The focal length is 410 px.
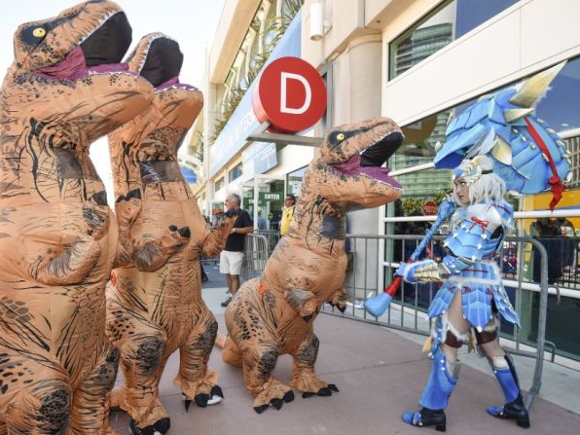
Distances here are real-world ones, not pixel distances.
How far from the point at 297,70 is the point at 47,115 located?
498 centimetres

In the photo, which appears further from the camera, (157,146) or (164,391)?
(164,391)

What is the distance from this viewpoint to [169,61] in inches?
96.6

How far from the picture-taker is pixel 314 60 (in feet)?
26.5

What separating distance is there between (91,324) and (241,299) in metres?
1.35

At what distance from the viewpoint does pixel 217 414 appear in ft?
9.01

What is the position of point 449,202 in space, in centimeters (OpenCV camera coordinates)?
(113, -10, 299)

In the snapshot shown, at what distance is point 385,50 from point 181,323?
5734mm

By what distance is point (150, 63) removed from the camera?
7.93 feet

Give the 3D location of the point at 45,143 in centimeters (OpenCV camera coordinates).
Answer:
(-106, -32, 169)

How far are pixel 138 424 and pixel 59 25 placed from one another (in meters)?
2.17

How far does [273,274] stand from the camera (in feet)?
9.37

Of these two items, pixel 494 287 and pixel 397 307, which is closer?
pixel 494 287

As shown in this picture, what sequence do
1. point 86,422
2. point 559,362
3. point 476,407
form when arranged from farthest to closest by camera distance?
point 559,362 > point 476,407 > point 86,422

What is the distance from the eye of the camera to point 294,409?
287 cm

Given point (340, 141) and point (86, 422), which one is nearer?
point (86, 422)

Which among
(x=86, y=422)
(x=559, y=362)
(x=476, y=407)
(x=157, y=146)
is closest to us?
(x=86, y=422)

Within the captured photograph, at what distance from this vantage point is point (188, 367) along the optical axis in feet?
8.87

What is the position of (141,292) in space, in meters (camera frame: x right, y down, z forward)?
(-0.89, 0.45, 2.37)

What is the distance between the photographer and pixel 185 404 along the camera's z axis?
2786mm

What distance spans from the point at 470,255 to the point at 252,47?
1504 cm

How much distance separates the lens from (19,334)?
1578mm

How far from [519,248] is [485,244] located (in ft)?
6.25
